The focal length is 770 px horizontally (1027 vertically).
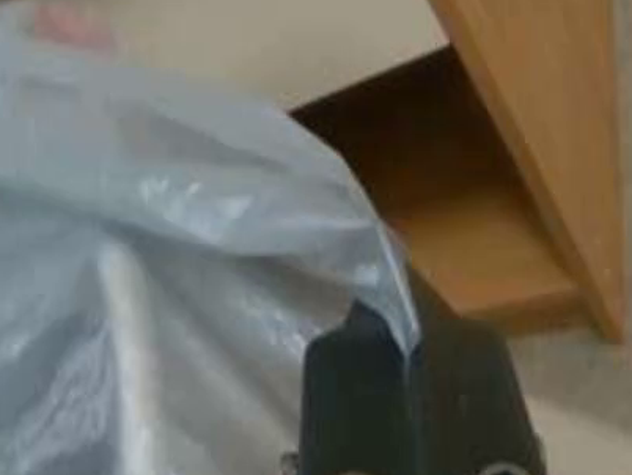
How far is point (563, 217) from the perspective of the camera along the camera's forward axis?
0.506m

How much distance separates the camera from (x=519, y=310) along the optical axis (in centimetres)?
60.5

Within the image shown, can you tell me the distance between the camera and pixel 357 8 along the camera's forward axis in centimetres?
41.6

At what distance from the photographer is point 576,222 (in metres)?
0.526

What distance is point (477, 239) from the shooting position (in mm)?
638
